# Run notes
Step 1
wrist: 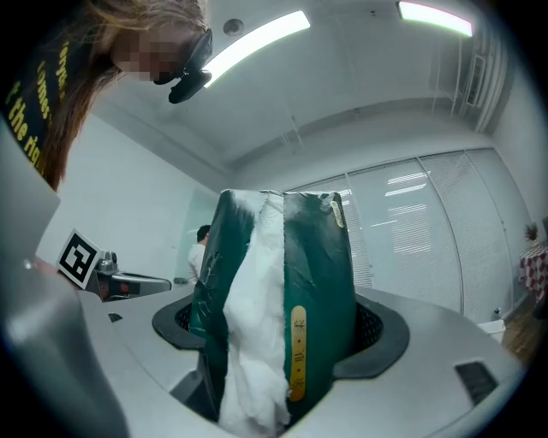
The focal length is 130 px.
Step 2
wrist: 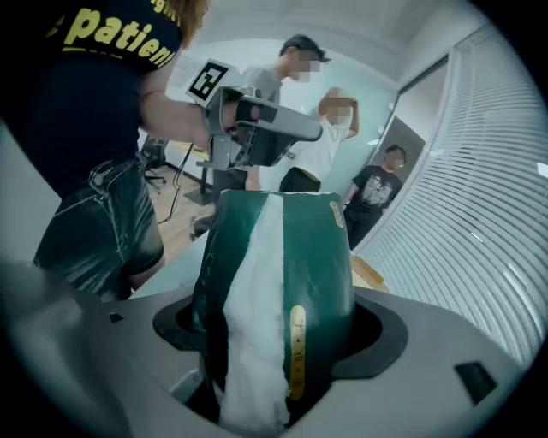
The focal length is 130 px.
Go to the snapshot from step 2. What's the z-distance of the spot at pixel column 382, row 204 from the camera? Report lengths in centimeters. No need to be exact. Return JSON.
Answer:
{"answer_cm": 108}
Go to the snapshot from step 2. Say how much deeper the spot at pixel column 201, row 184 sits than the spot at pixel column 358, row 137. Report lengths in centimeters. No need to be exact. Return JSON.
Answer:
{"answer_cm": 42}
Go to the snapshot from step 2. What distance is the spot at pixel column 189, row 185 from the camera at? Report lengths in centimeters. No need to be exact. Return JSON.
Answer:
{"answer_cm": 168}
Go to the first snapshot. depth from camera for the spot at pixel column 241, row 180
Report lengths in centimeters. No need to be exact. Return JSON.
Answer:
{"answer_cm": 261}
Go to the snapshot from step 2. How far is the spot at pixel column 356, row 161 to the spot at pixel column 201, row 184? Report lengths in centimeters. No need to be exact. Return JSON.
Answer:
{"answer_cm": 191}
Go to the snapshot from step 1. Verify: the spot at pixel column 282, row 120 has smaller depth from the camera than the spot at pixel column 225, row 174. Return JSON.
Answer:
{"answer": true}
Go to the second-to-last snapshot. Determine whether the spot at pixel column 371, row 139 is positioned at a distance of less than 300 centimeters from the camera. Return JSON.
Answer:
{"answer": true}
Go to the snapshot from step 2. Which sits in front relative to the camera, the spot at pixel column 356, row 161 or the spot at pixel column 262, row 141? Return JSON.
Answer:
{"answer": "spot at pixel column 262, row 141"}
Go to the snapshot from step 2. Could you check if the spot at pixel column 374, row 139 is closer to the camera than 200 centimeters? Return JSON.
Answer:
{"answer": true}
